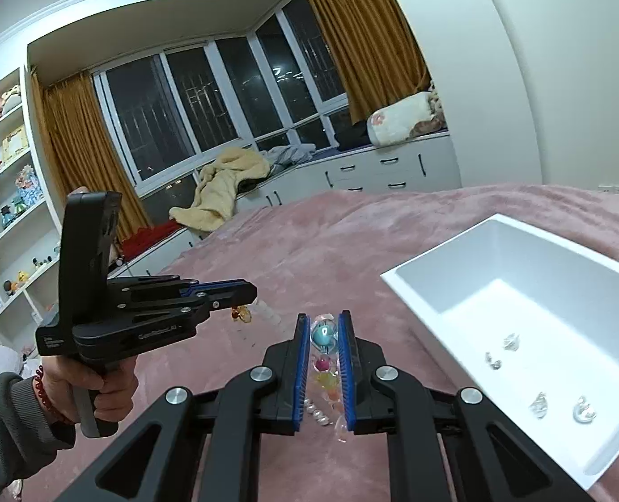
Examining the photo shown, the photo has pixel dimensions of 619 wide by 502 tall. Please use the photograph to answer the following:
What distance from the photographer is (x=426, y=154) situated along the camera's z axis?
1402 millimetres

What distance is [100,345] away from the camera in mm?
119

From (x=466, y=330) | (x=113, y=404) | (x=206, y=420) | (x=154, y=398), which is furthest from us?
(x=154, y=398)

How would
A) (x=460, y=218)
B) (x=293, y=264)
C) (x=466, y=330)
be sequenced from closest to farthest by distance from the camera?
(x=466, y=330)
(x=460, y=218)
(x=293, y=264)

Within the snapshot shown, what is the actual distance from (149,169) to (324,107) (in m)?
1.71

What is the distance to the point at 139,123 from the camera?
1.89m

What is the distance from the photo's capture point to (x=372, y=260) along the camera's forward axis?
19.94 inches

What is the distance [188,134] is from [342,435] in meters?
2.60

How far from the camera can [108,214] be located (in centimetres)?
14.9

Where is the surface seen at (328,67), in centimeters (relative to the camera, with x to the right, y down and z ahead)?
(14.4, -167.6, 209.7)

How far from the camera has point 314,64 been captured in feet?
7.13

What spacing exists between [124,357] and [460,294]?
0.36 m

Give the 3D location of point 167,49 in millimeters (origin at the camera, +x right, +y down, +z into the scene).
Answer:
(-1417, -1941, 1859)

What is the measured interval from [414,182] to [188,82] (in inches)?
89.74

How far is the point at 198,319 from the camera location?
178 mm

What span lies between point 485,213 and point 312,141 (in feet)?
8.56

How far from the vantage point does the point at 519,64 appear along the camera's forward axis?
595 millimetres

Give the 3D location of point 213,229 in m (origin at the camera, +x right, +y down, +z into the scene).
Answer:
(-0.626, -0.140, 1.715)

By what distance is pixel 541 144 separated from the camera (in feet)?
2.42

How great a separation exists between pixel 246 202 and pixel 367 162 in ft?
2.97

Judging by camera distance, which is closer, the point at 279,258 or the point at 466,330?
the point at 466,330

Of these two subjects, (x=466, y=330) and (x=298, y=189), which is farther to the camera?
(x=298, y=189)

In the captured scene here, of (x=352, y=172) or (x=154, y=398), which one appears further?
(x=352, y=172)
